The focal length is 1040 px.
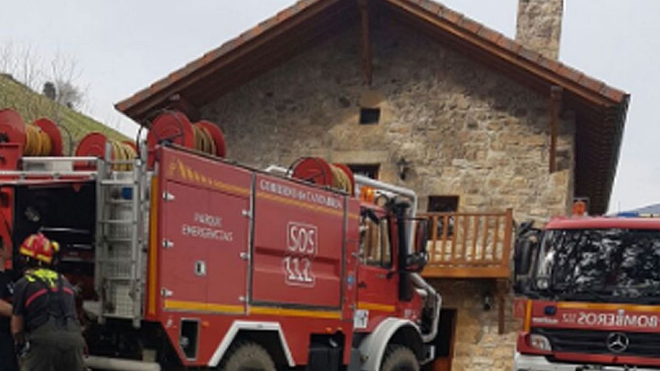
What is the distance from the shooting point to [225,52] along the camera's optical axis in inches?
746

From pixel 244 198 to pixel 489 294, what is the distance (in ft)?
33.1

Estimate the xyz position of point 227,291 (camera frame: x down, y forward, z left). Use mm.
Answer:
(841, 8181, 812)

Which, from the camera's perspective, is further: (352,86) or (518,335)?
(352,86)

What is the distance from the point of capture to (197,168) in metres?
7.95

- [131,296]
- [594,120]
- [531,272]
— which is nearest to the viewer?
[131,296]

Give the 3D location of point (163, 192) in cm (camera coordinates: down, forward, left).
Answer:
(5, 755, 121)

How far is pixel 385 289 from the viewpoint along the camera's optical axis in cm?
1063

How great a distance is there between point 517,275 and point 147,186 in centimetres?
519

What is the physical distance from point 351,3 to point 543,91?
149 inches

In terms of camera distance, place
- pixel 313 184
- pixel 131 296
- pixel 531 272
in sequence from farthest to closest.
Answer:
1. pixel 531 272
2. pixel 313 184
3. pixel 131 296

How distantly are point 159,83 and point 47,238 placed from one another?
477 inches

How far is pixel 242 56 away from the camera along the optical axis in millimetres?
19081

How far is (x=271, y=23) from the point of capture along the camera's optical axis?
1874 cm

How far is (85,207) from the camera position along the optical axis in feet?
26.3

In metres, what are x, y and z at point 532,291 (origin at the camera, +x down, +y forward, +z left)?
(1.13, 11.21, -2.15)

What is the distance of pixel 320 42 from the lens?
19852mm

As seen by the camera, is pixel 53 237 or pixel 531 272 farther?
pixel 531 272

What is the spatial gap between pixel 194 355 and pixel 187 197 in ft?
3.92

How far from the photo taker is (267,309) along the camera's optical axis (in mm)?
8656

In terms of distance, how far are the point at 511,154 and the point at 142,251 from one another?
12072mm

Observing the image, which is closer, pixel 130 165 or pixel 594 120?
pixel 130 165

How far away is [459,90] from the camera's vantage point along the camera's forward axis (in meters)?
19.1
